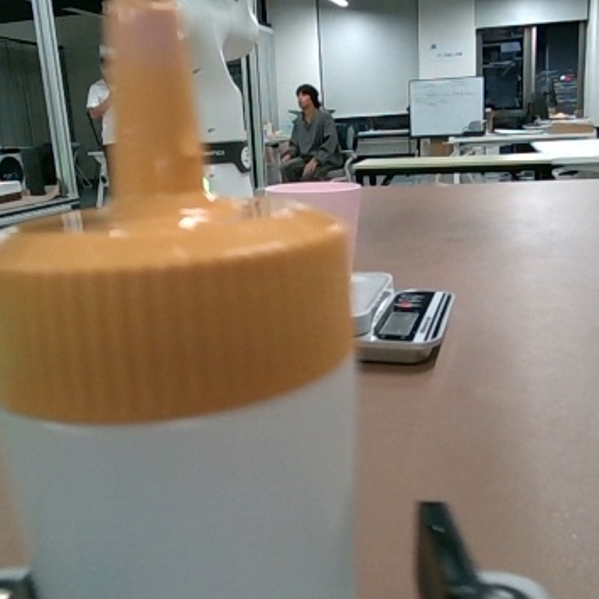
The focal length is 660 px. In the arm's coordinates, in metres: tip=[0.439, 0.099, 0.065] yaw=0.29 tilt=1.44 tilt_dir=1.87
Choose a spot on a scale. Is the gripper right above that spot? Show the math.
Scale: pixel (409, 323)
Where the gripper would land: below the picture
Gap right in the picture ≈ 0.079 m
Gap up in the picture ≈ 0.329 m
Picture right, in the arm's axes = (cos(yaw), sin(yaw)) = (cos(0.29), sin(0.29)) = (0.958, 0.286)
Picture up, in the arm's axes = (-sin(yaw), cos(yaw)) = (-0.286, 0.958)
Move = gap right × picture right + gap up × picture up = 0.079 × (0.958, 0.286) + 0.329 × (-0.286, 0.958) = (-0.018, 0.338) m
Goal = tip + move = (0.439, 0.099) + (-0.018, 0.338) = (0.421, 0.437) m
Distance to move = √((-0.018)² + 0.338²) = 0.338 m
Lined up (within 0.02 m)? 0.338 ≥ 0.02, so no
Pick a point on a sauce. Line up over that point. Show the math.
Sauce: pixel (169, 385)
Where the gripper would land: below the picture
Gap right in the picture ≈ -0.005 m
Gap up in the picture ≈ -0.065 m (measured parallel to the ground, though from here the point appears above the landing spot)
Picture right, in the arm's axes = (cos(yaw), sin(yaw)) = (cos(0.29), sin(0.29)) = (0.958, 0.286)
Picture up, in the arm's axes = (-sin(yaw), cos(yaw)) = (-0.286, 0.958)
Move = gap right × picture right + gap up × picture up = -0.005 × (0.958, 0.286) + (-0.065) × (-0.286, 0.958) = (0.014, -0.064) m
Goal = tip + move = (0.439, 0.099) + (0.014, -0.064) = (0.453, 0.035) m
Distance to move = √(0.014² + (-0.064)²) = 0.066 m
Lined up before the move (within 0.02 m)? 0.066 ≥ 0.02, so no
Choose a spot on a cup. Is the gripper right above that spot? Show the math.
Cup: pixel (341, 203)
Where the gripper would land: below the picture
Gap right in the picture ≈ 0.035 m
Gap up in the picture ≈ 0.357 m
Picture right, in the arm's axes = (cos(yaw), sin(yaw)) = (cos(0.29), sin(0.29)) = (0.958, 0.286)
Picture up, in the arm's axes = (-sin(yaw), cos(yaw)) = (-0.286, 0.958)
Move = gap right × picture right + gap up × picture up = 0.035 × (0.958, 0.286) + 0.357 × (-0.286, 0.958) = (-0.069, 0.352) m
Goal = tip + move = (0.439, 0.099) + (-0.069, 0.352) = (0.370, 0.451) m
Distance to move = √((-0.069)² + 0.352²) = 0.359 m
Lined up (within 0.02 m)? 0.359 ≥ 0.02, so no
